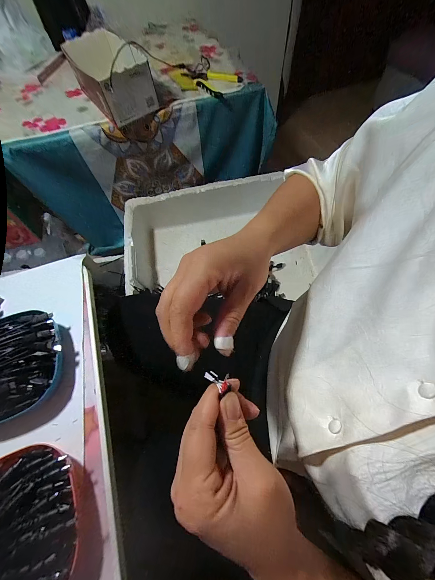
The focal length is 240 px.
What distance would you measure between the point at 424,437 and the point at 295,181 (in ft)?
0.971

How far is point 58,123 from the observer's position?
59.0cm

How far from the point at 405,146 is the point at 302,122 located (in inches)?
40.90

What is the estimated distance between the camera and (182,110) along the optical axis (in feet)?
2.016

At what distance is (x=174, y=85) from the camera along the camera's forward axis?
632mm

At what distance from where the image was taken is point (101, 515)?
25.6 centimetres

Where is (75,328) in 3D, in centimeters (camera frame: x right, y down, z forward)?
(-21.2, 5.8, 35.9)

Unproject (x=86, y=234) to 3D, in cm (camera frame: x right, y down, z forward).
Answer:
(-42.8, -18.2, 78.4)

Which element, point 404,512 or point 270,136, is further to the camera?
point 270,136

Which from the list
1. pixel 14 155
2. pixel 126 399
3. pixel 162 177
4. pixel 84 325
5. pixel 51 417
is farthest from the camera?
pixel 162 177

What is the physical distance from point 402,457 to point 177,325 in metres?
0.175

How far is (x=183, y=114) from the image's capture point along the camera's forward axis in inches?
24.39

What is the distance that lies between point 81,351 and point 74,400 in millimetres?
64

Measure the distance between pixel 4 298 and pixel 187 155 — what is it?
593 millimetres

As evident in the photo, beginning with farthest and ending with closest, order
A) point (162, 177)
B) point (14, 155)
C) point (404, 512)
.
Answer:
point (162, 177), point (14, 155), point (404, 512)

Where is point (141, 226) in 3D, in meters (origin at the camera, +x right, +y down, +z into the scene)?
(-0.247, -0.208, 0.783)

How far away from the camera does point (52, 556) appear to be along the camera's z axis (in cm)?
21.2

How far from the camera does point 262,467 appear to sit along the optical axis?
15.6cm

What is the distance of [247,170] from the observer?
90.0 centimetres

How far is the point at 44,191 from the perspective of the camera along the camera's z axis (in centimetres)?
64.5

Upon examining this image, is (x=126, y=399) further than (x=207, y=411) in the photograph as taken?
Yes

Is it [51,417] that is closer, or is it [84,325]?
[51,417]

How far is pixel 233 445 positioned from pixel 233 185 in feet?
2.281
